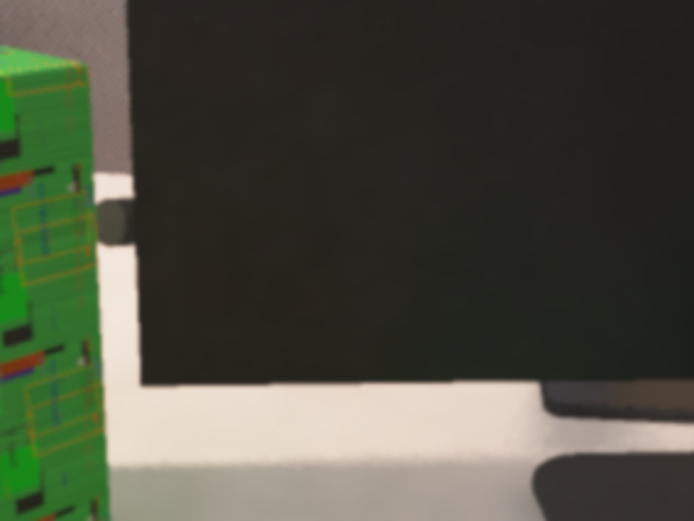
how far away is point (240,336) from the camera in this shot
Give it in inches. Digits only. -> 19.8
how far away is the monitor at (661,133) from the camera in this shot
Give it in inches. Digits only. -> 19.4
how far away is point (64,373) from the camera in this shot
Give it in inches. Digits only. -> 18.6
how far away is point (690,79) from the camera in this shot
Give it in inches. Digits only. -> 19.2
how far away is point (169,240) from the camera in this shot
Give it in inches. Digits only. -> 19.2
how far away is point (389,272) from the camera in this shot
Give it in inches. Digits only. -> 19.7
